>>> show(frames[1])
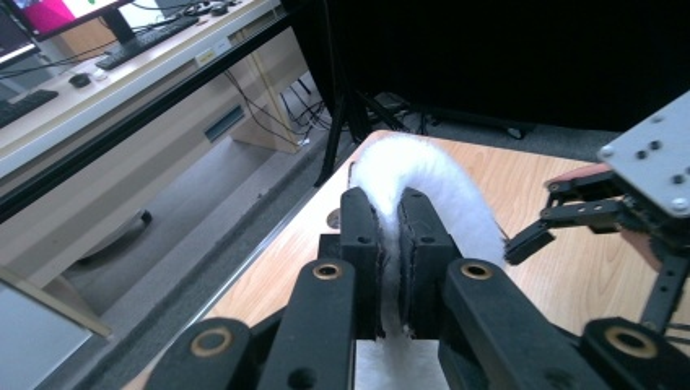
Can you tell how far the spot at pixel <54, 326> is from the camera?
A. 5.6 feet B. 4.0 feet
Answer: B. 4.0 feet
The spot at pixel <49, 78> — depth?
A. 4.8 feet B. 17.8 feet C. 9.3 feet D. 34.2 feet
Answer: A. 4.8 feet
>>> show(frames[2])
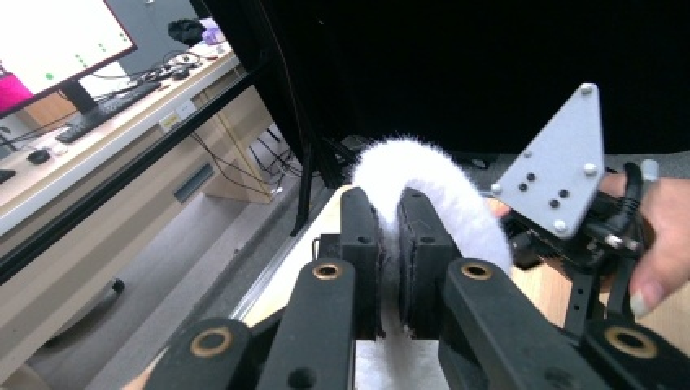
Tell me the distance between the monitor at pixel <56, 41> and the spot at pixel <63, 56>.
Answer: 0.2 feet
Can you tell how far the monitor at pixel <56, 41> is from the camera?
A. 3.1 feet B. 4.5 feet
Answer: B. 4.5 feet
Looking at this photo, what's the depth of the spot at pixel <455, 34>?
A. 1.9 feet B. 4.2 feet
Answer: B. 4.2 feet
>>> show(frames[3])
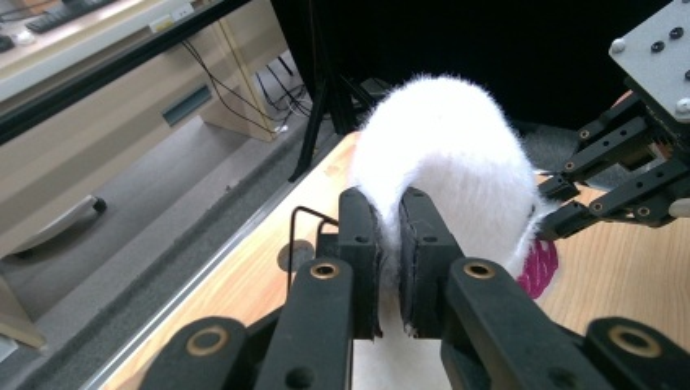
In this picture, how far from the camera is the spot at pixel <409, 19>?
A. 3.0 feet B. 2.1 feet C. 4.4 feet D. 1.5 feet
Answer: C. 4.4 feet
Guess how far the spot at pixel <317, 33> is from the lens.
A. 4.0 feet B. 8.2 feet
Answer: A. 4.0 feet
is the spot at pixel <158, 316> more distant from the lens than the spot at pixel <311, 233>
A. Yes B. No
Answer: A. Yes
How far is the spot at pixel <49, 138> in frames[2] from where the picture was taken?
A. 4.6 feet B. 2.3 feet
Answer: A. 4.6 feet
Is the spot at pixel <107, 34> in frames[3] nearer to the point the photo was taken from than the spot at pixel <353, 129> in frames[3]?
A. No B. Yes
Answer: B. Yes
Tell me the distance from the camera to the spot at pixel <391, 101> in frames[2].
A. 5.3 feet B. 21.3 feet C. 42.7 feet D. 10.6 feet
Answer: A. 5.3 feet
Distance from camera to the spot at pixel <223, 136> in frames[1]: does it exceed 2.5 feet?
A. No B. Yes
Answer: B. Yes
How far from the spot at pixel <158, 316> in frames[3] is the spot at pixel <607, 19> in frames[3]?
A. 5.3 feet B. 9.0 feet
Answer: A. 5.3 feet
